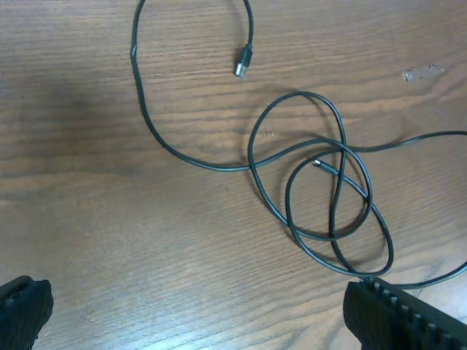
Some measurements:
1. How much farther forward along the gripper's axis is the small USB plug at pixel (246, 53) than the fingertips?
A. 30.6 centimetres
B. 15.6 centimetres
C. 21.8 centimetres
A. 30.6 centimetres
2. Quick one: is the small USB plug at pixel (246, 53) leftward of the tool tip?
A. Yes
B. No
B. No
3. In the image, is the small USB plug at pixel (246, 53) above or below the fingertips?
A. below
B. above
B. above
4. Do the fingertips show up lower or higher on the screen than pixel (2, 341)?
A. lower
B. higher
B. higher
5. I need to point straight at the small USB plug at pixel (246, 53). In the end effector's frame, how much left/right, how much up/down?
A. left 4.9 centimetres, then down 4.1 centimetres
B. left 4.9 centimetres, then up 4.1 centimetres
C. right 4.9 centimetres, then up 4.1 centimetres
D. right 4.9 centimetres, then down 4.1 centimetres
C. right 4.9 centimetres, then up 4.1 centimetres
